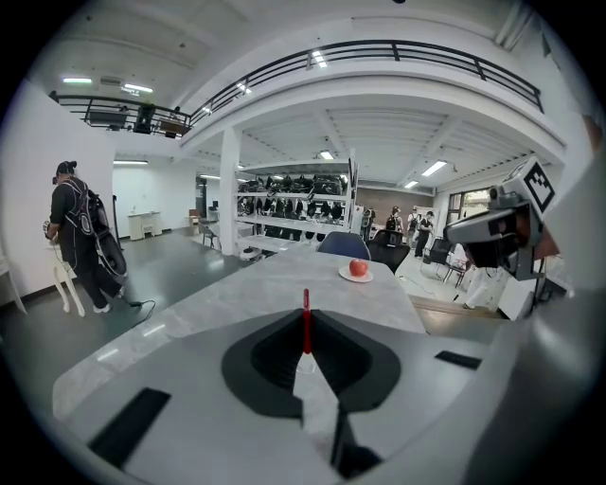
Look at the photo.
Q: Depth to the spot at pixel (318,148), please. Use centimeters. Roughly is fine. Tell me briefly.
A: Seen from the camera, the spot at pixel (318,148) lies at a depth of 331 cm.
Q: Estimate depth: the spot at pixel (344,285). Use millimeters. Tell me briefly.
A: Looking through the camera, the spot at pixel (344,285) is about 524 mm away.
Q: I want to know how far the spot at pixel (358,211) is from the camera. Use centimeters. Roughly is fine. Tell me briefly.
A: From the lens, the spot at pixel (358,211) is about 556 cm away.
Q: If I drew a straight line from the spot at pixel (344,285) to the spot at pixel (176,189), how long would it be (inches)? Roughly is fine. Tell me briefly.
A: From the spot at pixel (344,285) to the spot at pixel (176,189) it is 225 in.
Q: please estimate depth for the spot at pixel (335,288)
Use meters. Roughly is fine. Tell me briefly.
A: The spot at pixel (335,288) is at a depth of 0.51 m.
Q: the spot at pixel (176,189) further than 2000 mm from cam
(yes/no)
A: yes
